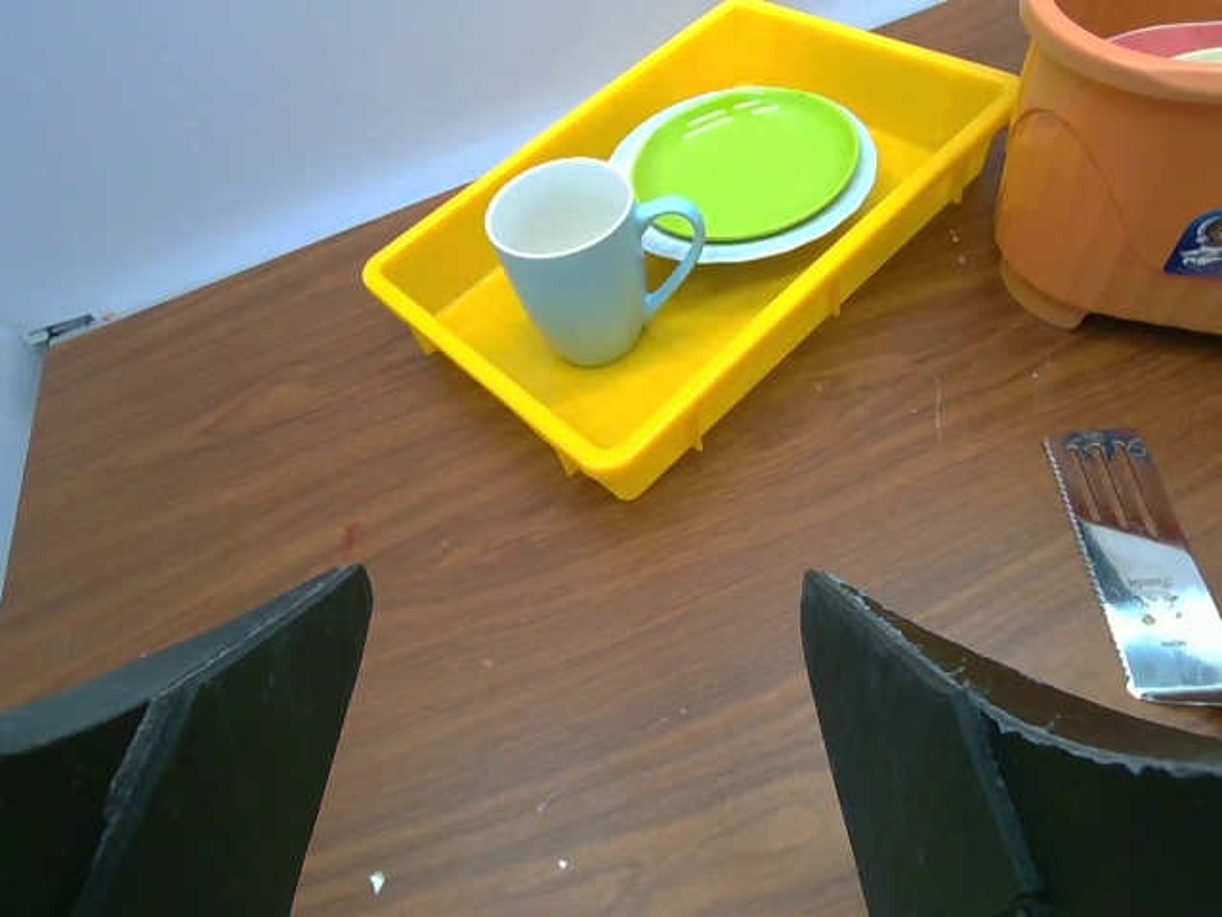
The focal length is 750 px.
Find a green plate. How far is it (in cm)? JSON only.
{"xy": [760, 157], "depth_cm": 49.5}
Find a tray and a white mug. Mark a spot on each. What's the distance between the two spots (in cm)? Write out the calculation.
Tray: at (617, 421), depth ≈ 44.7 cm
White mug: at (566, 224), depth ≈ 42.4 cm
Difference across the image ≈ 11.5 cm
Depth difference = 44.7 - 42.4 = 2.3 cm
Total distance = √(difference across the image² + depth difference²) = √(11.5² + 2.3²) = 11.7 cm
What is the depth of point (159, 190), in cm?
57.4
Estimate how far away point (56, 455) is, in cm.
52.9
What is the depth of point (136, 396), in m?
0.547
